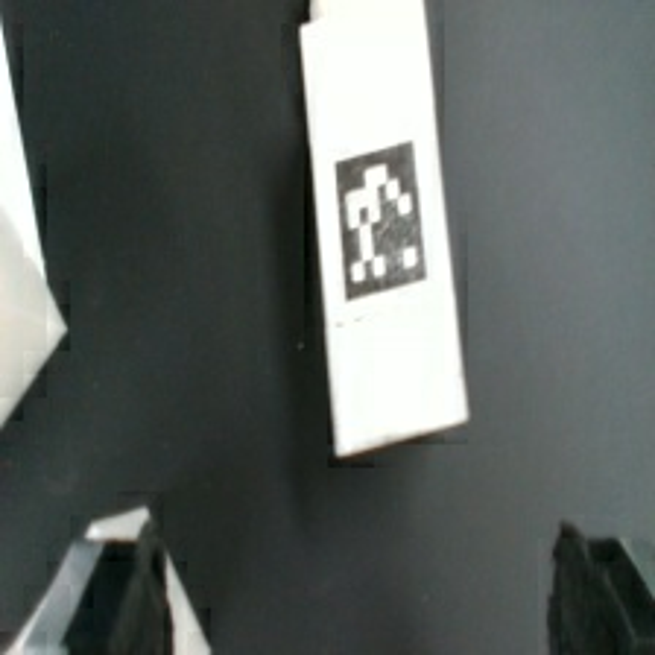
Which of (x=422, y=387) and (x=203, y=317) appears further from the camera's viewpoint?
(x=203, y=317)

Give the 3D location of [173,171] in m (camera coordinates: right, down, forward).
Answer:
(-0.050, -0.027, 0.145)

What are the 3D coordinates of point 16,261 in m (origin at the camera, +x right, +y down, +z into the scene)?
(-0.091, -0.010, 0.133)

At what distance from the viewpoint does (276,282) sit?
0.463 feet

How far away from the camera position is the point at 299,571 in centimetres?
13.4

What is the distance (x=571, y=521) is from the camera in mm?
133

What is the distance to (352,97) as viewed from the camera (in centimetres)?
11.4

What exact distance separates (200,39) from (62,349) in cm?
6.9

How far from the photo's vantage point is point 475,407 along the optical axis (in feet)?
0.448

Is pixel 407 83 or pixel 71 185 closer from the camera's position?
pixel 407 83

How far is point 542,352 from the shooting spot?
0.450ft

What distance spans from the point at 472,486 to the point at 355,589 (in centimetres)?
3.8

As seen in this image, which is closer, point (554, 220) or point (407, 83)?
point (407, 83)

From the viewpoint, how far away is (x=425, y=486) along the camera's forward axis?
0.135 meters

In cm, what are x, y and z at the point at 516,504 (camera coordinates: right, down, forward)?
(5.3, 3.0, 13.4)

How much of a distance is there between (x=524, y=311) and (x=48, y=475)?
145 mm

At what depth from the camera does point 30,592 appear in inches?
5.32

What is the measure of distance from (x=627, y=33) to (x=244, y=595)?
0.152 m

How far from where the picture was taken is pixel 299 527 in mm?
135

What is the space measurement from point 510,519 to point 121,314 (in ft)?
0.396

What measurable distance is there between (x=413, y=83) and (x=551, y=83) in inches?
2.26
